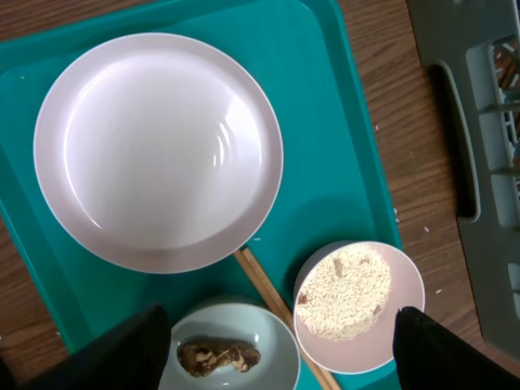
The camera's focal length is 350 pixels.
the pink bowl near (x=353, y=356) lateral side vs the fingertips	right
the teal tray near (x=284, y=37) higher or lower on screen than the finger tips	higher
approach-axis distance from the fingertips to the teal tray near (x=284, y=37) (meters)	0.26
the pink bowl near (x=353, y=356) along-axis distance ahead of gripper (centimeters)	15
